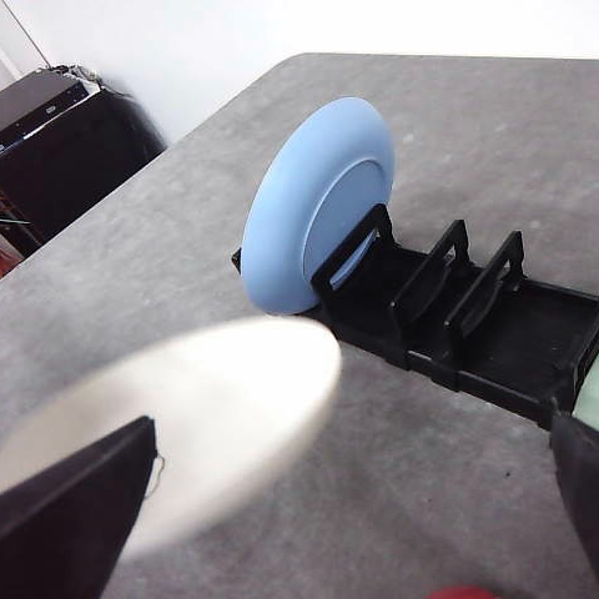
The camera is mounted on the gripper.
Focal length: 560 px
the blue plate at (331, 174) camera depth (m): 0.42
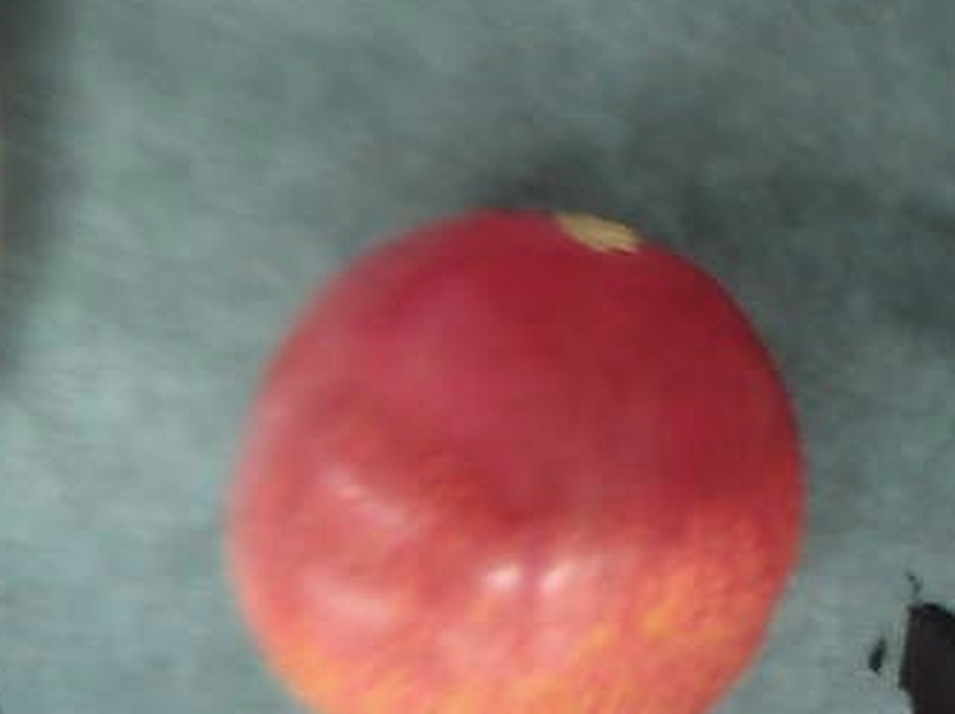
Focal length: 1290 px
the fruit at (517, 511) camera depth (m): 0.15
